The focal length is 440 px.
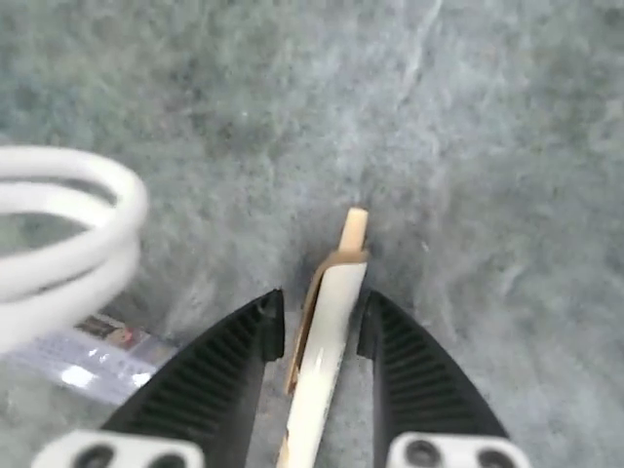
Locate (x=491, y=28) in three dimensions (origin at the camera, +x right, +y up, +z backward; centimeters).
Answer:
(4.2, 5.1, -10.9)

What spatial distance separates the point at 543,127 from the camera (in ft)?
0.366

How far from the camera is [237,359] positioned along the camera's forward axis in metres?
0.102

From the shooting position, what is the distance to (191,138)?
0.121 meters

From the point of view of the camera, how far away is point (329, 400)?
0.421 ft

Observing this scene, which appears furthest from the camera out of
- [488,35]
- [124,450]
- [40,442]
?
[40,442]

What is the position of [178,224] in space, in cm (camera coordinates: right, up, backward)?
(-4.1, 0.3, -12.6)

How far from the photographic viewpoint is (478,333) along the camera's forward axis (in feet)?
0.406

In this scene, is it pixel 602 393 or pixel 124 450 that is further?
pixel 602 393

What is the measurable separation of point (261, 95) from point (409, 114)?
0.039 m

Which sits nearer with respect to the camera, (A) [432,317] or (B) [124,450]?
(B) [124,450]

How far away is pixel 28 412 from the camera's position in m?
0.144

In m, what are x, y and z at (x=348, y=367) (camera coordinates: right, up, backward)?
(0.008, -0.039, -0.130)

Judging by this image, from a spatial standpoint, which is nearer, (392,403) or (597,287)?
(392,403)

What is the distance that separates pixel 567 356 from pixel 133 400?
112 mm

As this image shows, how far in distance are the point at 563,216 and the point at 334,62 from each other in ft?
0.235

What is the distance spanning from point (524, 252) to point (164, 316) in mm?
104

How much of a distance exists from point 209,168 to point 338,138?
1.45 inches

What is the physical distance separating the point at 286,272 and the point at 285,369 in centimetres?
3.0

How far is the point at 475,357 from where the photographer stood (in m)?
0.125

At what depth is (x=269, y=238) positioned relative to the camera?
12.4 cm

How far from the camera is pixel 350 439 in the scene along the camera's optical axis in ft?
0.441

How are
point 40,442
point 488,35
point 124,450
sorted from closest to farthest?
point 124,450, point 488,35, point 40,442
